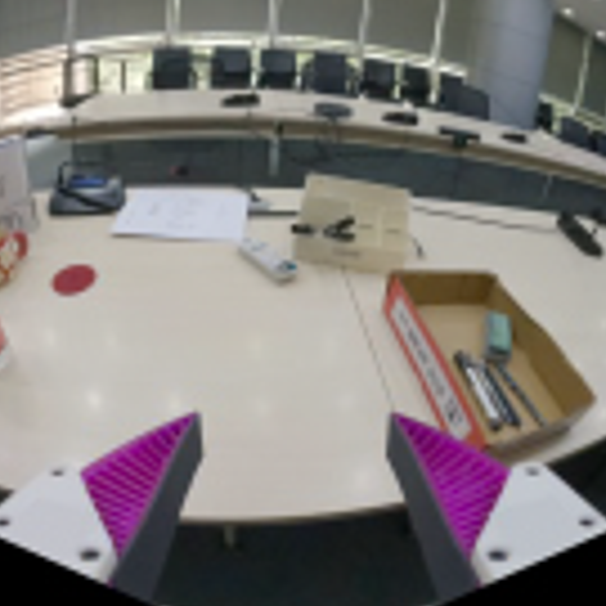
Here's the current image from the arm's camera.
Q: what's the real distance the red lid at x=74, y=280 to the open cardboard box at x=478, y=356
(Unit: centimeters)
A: It comes to 71.0cm.
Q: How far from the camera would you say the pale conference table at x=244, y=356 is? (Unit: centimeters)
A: Approximately 54.5cm.
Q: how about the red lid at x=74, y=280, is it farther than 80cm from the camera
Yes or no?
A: no
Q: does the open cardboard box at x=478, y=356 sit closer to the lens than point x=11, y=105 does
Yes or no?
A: yes
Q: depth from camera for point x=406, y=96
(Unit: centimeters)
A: It's roughly 522.3cm from the lens.
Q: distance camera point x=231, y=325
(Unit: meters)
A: I'd estimate 0.594m.
